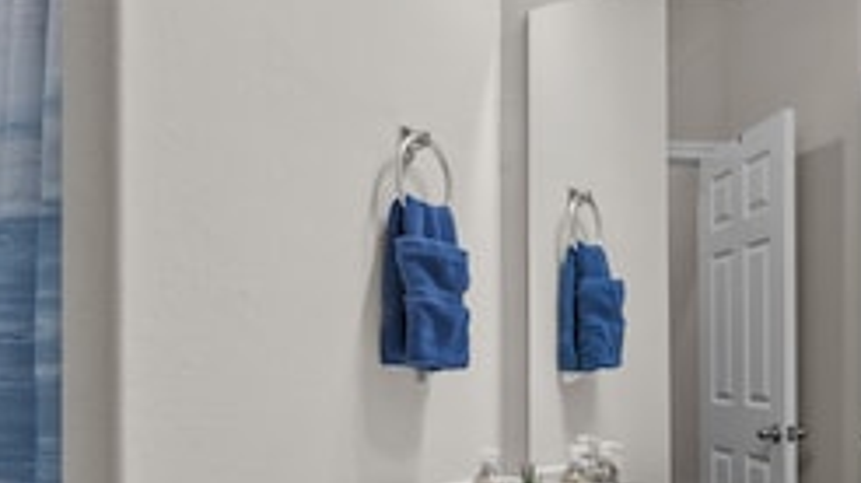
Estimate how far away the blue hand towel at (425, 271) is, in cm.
149.8
